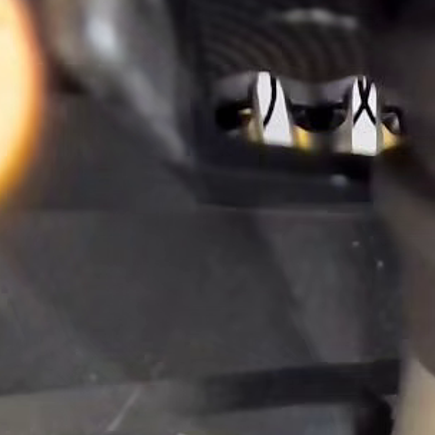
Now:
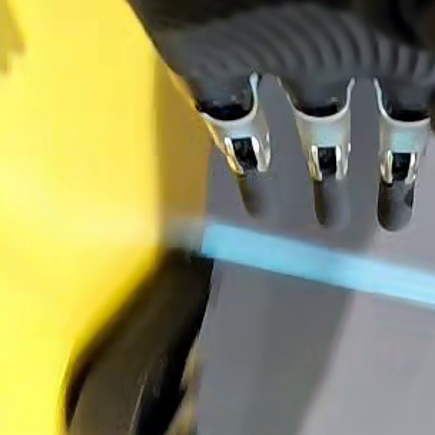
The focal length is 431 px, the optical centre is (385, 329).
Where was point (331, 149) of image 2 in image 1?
moved
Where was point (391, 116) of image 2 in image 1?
moved
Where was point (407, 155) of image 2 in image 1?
moved
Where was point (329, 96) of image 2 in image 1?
moved
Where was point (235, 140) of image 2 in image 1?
out of view
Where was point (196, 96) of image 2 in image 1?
on the gripper
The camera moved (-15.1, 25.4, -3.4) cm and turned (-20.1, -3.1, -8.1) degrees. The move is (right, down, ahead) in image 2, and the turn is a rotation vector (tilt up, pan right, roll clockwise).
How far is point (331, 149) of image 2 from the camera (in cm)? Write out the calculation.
Same point in image 1: it moved, so can't triangulate
Estimated depth ≈ 18.1 cm
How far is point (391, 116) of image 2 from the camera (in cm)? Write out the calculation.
Same point in image 1: it moved, so can't triangulate
Estimated depth ≈ 15.0 cm
